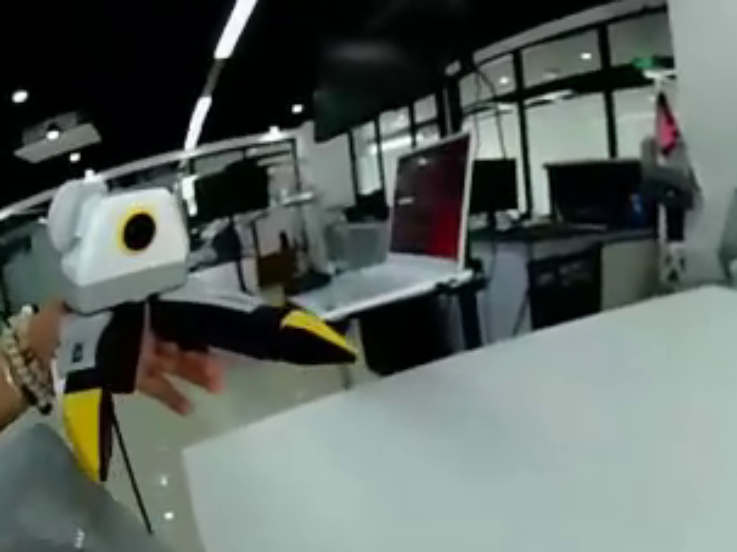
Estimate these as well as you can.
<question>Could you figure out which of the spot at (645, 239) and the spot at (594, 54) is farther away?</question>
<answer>The spot at (594, 54) is the more distant one.</answer>
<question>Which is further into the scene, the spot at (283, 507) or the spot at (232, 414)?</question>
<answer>Probably the spot at (232, 414).</answer>
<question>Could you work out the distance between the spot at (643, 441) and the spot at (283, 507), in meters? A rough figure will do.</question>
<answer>It's about 0.4 meters.</answer>
